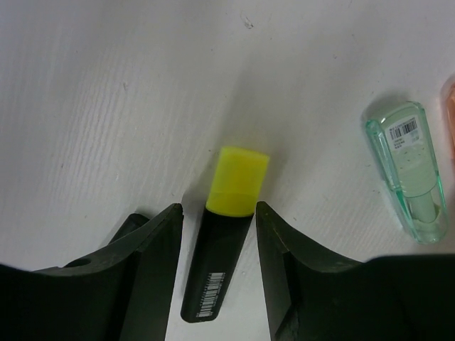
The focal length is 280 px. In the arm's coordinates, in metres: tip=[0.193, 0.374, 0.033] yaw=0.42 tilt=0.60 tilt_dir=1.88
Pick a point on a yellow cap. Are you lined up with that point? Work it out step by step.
Yellow cap: pixel (237, 182)
Where the gripper would land if it went straight down: (219, 208)
Gap right in the image ≈ 0.010 m
Gap up in the image ≈ 0.017 m
Image right, in the arm's axes = (cos(yaw), sin(yaw)) = (cos(0.42), sin(0.42)) = (0.913, 0.408)
Image up, in the arm's axes = (-sin(yaw), cos(yaw)) = (-0.408, 0.913)
Move = gap right × image right + gap up × image up = 0.010 × (0.913, 0.408) + 0.017 × (-0.408, 0.913) = (0.002, 0.020) m
Target = tip + move = (0.193, 0.374) + (0.002, 0.020) = (0.195, 0.394) m
Length of the move = √(0.002² + 0.020²) = 0.02010 m
Lined up (within 0.02 m)? 0.02010 ≥ 0.02, so no
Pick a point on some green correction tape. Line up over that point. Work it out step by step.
Green correction tape: pixel (409, 174)
Where the gripper would land if it went straight down: (219, 208)
Gap right in the image ≈ 0.097 m
Gap up in the image ≈ 0.018 m
Image right, in the arm's axes = (cos(yaw), sin(yaw)) = (cos(0.42), sin(0.42)) = (0.913, 0.408)
Image up, in the arm's axes = (-sin(yaw), cos(yaw)) = (-0.408, 0.913)
Move = gap right × image right + gap up × image up = 0.097 × (0.913, 0.408) + 0.018 × (-0.408, 0.913) = (0.081, 0.056) m
Target = tip + move = (0.193, 0.374) + (0.081, 0.056) = (0.274, 0.430) m
Length of the move = √(0.081² + 0.056²) = 0.098 m
Lined up to begin with (within 0.02 m)? 0.098 ≥ 0.02, so no
